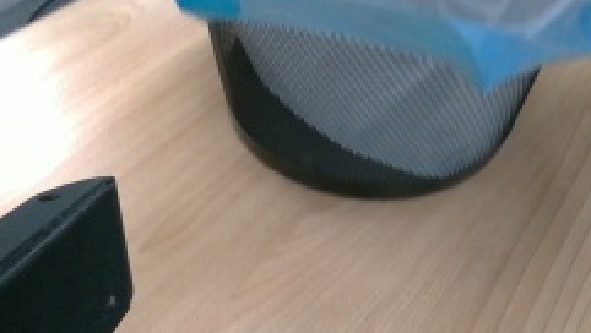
Operator: Guess how far point column 270, row 74 is from the lens. Report lengths in centimetres. Reply in plain English.
Robot: The camera is 31.3 cm from point column 270, row 74.
Operator: Find the distance between point column 278, row 130 and point column 229, row 312. Report lengths in centimetres. Reply in plain English.
Robot: Approximately 10.9 cm.
Operator: From where this photo was taken, how far away is point column 278, row 130 (centimetres)? Reply in plain English.
Robot: I'd estimate 31.2 cm.
Operator: Checking: how far is point column 373, row 86 from point column 118, row 162 (centimetres)? Reply in plain English.
Robot: Looks like 15.8 cm.
